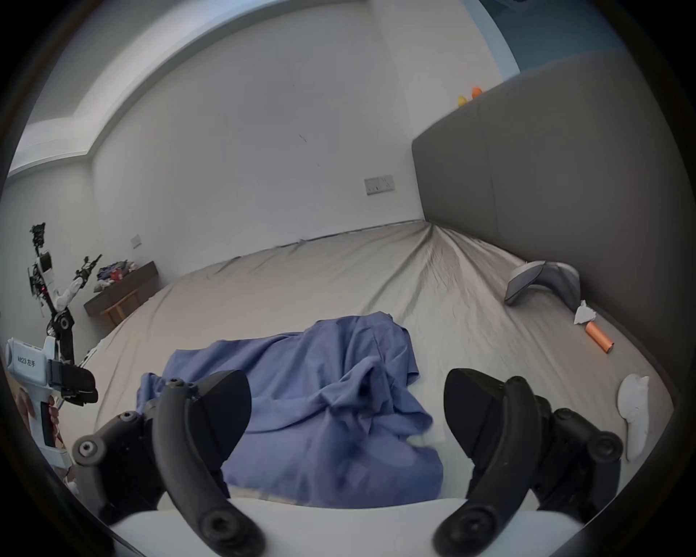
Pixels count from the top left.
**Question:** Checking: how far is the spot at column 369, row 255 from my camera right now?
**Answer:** That's 767 mm.

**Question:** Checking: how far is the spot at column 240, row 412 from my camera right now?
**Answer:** That's 73 mm.

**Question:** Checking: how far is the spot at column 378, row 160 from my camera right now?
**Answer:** That's 1111 mm.

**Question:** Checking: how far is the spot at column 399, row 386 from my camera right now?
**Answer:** That's 211 mm.

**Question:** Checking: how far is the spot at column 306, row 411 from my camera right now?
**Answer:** That's 202 mm.

